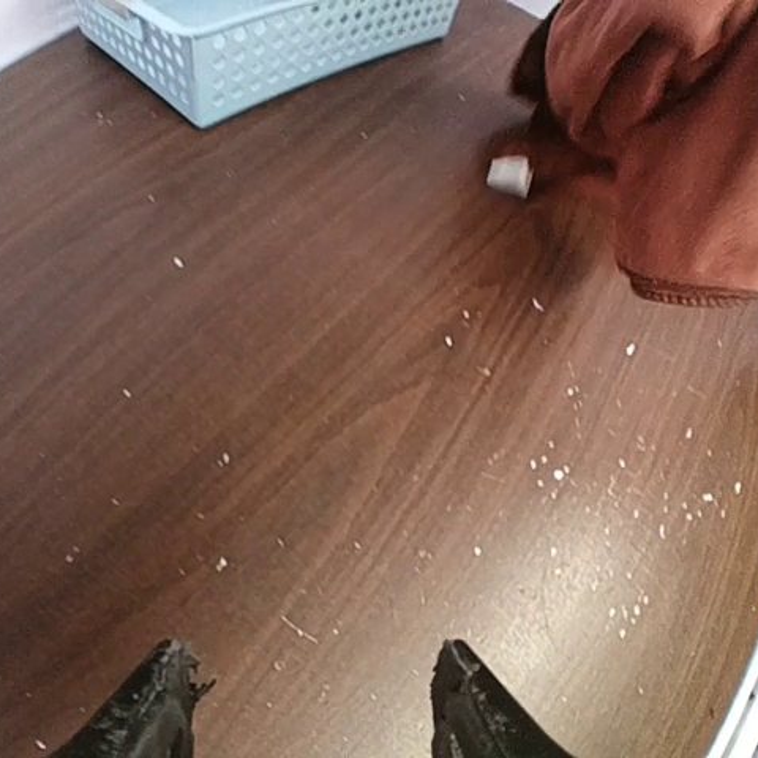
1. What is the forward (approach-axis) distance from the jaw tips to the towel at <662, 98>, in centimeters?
16 centimeters forward.
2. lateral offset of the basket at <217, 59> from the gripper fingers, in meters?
0.06 meters to the left, more or less.
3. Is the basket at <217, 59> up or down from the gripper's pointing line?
You'd move up.
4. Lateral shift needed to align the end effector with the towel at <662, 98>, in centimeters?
17 centimeters to the right or so.
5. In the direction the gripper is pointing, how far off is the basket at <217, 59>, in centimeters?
27 centimeters.
